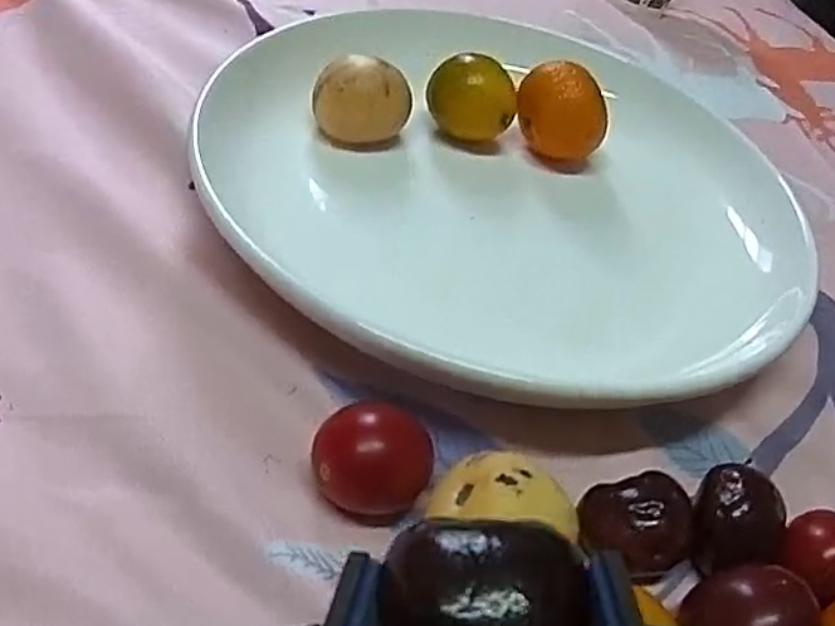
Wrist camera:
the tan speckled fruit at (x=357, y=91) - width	4.2 centimeters
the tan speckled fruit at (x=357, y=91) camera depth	29.5 centimeters
